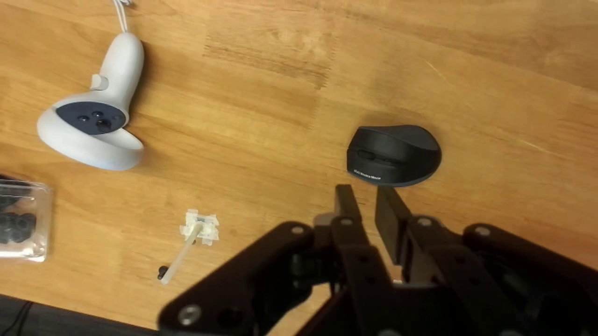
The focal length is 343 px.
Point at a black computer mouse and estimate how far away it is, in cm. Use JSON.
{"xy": [397, 152], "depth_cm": 35.4}
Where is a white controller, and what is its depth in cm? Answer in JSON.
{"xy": [105, 98], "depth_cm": 35.0}
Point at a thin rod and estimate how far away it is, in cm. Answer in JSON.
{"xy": [182, 254], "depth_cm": 38.3}
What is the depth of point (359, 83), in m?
0.376
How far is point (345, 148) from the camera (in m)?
0.398
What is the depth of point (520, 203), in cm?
40.9
